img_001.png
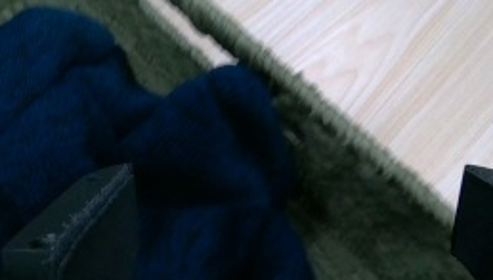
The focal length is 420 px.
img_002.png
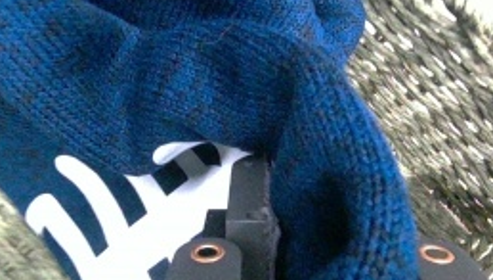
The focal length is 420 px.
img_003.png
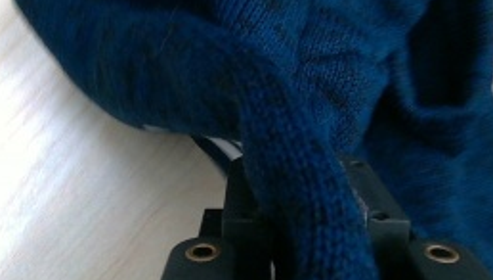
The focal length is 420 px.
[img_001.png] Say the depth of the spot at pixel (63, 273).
6.4 centimetres

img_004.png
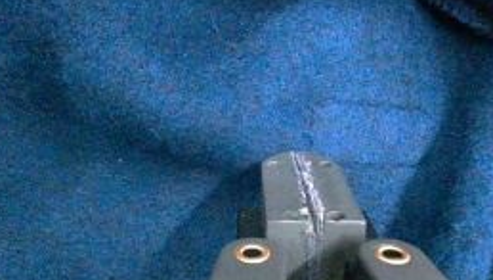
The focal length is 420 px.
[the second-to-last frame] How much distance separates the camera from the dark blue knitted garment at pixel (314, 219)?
7.0 centimetres

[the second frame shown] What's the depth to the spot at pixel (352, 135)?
7.4 centimetres

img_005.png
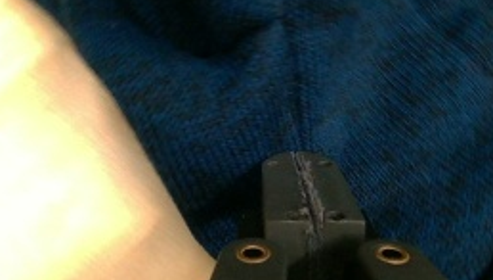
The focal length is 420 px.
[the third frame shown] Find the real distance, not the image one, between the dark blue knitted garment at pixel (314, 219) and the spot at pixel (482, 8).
14.2 centimetres

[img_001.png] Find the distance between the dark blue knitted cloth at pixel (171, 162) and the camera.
15.3 centimetres

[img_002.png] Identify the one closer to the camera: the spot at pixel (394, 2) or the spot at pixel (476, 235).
the spot at pixel (394, 2)

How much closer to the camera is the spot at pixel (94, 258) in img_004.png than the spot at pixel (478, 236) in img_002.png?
10.2 centimetres

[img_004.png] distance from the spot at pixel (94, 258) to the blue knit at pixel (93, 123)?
3.5 centimetres

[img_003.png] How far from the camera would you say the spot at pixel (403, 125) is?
16.3 centimetres

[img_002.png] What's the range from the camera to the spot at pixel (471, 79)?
14.0 centimetres

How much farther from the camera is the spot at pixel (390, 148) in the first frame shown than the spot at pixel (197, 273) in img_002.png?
19.0 centimetres

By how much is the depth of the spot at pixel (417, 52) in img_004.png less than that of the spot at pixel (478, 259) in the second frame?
7.6 centimetres

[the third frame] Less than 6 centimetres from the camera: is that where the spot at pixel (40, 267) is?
nope

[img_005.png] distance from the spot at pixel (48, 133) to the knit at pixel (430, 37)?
11.4 centimetres

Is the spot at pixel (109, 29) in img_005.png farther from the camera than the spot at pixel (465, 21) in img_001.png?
nope

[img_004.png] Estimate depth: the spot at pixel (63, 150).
11.2 centimetres

